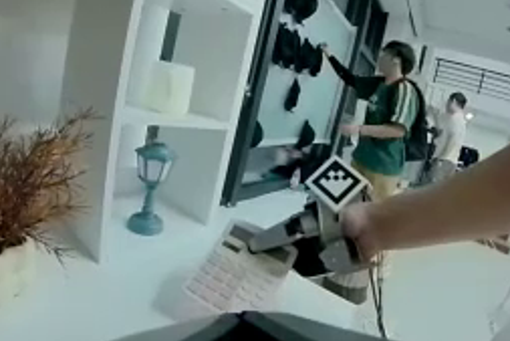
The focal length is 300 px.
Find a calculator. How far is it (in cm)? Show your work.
Pixel: (236, 279)
Edges: (205, 259), (275, 296)
Size in pixels = √((275 - 205)² + (296 - 259)²) = 79 px
True size ≈ 11.3 cm
Distance from the camera = focal length · true size / size in pixels = 300 · 11.3 / 79 = 42.9 cm
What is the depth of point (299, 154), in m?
2.744
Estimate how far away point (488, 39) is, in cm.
347.4
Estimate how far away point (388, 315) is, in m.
1.700
